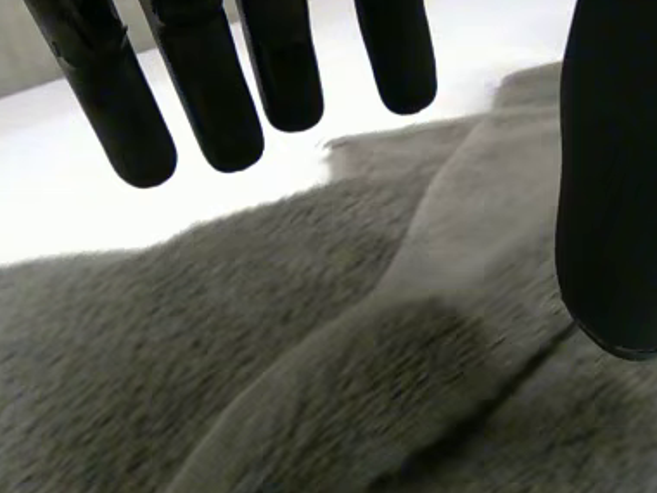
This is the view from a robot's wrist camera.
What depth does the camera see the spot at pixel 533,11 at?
Measured from the camera, the spot at pixel 533,11 is 57.2 cm away.
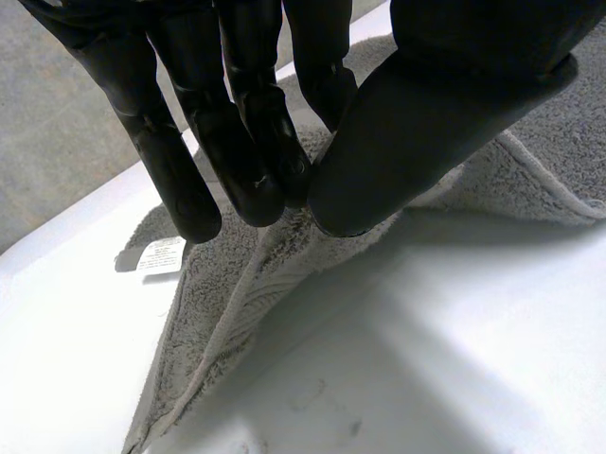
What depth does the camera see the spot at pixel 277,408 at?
Measured from the camera, the spot at pixel 277,408 is 16.4 cm away.
